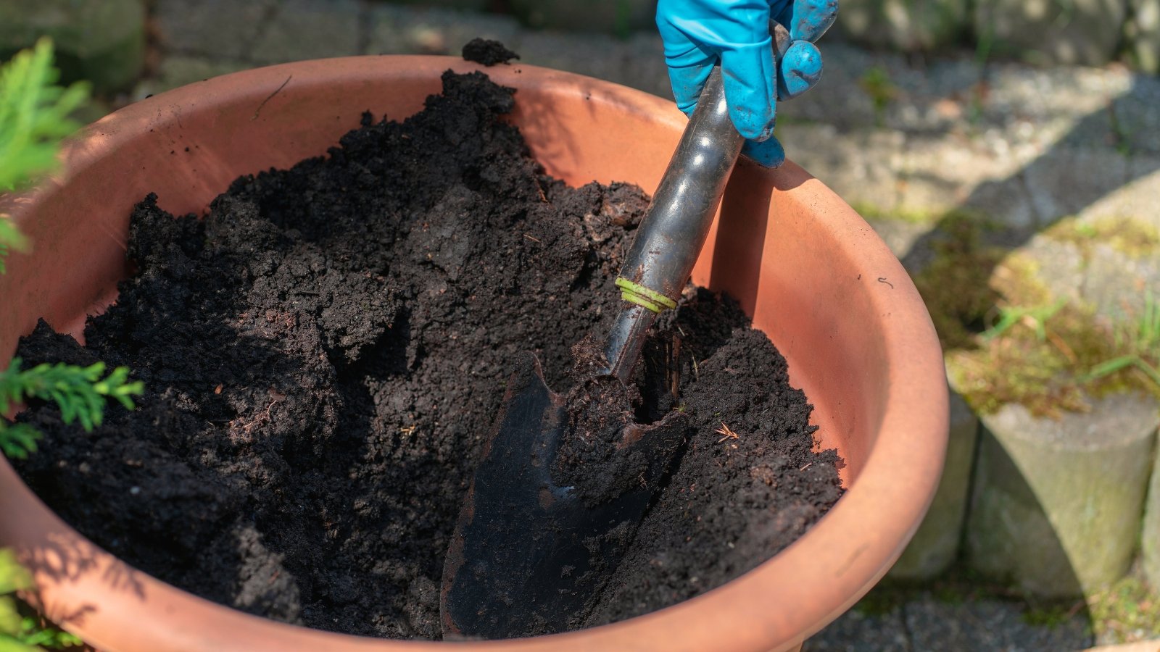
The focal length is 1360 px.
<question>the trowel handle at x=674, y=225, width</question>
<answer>26 mm.</answer>
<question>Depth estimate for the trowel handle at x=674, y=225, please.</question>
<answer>561 mm.</answer>
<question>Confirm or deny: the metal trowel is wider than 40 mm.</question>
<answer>Yep.</answer>
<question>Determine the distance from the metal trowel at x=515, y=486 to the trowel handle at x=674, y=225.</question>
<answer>128 mm.</answer>
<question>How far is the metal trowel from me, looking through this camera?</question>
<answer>572 mm.</answer>
